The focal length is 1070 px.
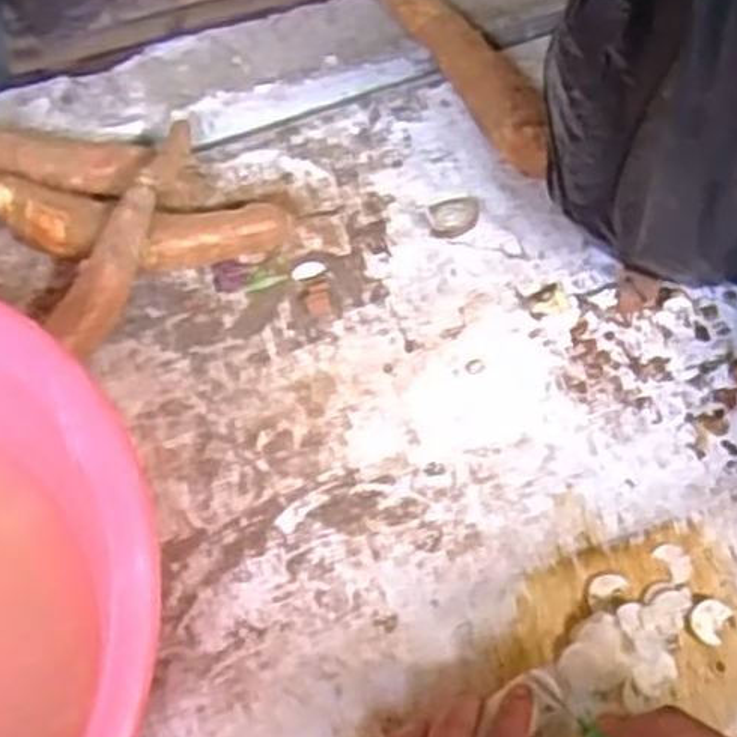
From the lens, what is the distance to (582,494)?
57.6 centimetres

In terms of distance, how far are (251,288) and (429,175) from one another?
5.32 inches

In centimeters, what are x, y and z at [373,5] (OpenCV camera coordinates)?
(0.6, -25.6, 77.0)

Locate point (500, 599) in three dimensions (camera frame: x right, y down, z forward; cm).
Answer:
(6.9, 12.1, 55.5)

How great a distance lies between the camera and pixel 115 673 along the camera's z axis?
461 mm

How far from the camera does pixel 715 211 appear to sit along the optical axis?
1.635 ft

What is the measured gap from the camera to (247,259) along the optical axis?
0.70 meters

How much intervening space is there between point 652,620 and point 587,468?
9.5cm

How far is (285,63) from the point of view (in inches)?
30.25

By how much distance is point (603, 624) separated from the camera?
0.52 meters

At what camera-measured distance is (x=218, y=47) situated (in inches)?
31.04

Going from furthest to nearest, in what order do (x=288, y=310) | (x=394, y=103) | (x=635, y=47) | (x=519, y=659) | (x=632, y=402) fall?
1. (x=394, y=103)
2. (x=288, y=310)
3. (x=632, y=402)
4. (x=519, y=659)
5. (x=635, y=47)

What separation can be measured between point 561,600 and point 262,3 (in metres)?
1.29

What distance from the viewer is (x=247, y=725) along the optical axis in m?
0.55

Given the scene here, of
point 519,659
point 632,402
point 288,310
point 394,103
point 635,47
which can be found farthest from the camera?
point 394,103

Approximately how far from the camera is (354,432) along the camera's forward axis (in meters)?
0.62

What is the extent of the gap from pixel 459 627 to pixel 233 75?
0.42 meters

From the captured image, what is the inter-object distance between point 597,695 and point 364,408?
0.21 m

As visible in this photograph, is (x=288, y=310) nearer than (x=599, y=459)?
No

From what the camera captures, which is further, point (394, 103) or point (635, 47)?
point (394, 103)

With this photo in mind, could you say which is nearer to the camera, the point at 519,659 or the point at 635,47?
the point at 635,47

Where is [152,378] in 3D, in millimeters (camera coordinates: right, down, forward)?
(-123, 6, 669)

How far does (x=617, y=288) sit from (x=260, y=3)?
115.3cm
